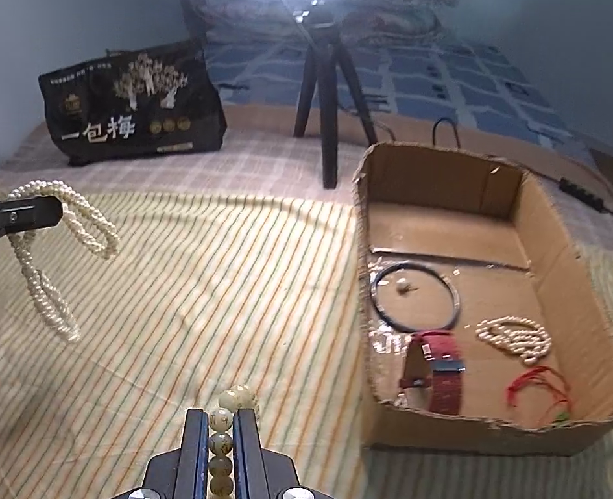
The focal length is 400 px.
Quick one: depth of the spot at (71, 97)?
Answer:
0.439 meters
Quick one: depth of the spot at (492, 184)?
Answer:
0.364 meters
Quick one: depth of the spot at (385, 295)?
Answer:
0.301 meters
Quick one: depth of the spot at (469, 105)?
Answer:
0.702 meters
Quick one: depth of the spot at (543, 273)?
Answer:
0.304 meters
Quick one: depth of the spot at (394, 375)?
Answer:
0.244 meters
